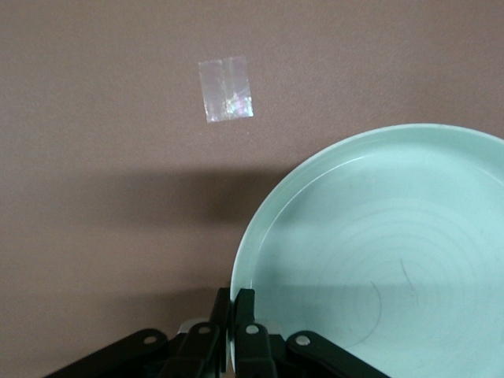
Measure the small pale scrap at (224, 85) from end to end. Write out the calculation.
Actual span ≈ 2.9 cm
Edge pixels: (221, 60), (230, 119)
Span in pixels = √((230 − 221)² + (119 − 60)²) = 60 px
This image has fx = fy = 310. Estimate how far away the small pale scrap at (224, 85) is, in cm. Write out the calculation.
Depth = focal length × actual span / span in pixels = 310 × 2.9 / 60 = 15.0 cm
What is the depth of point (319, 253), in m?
0.157
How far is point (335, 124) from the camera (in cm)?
15.3
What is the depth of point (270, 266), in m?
0.158
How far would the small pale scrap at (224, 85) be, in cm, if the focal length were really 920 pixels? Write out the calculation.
Depth = focal length × actual span / span in pixels = 920 × 2.9 / 60 = 44.5 cm
